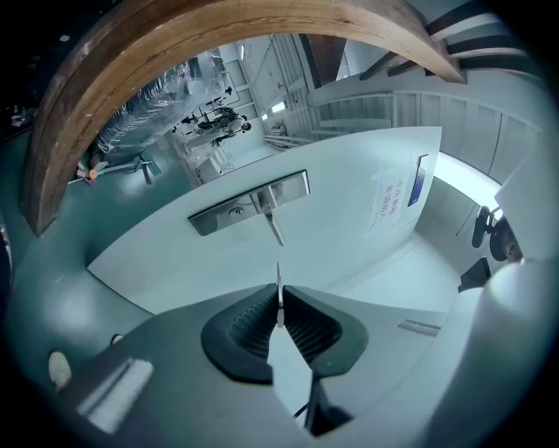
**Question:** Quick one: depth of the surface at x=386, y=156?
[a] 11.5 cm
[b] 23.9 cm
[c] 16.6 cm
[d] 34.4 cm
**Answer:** d

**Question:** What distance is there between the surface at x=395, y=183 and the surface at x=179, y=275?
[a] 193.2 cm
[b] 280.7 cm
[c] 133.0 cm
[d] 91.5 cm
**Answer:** d

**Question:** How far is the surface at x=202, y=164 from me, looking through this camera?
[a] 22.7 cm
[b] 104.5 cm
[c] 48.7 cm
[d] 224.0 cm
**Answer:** d

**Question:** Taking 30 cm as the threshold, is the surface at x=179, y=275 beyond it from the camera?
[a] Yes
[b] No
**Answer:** a

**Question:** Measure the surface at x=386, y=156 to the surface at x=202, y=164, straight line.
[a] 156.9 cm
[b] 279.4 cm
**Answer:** b

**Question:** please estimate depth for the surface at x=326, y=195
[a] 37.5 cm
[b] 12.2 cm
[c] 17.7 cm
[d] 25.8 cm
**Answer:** a

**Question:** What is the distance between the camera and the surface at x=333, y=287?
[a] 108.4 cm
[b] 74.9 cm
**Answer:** b

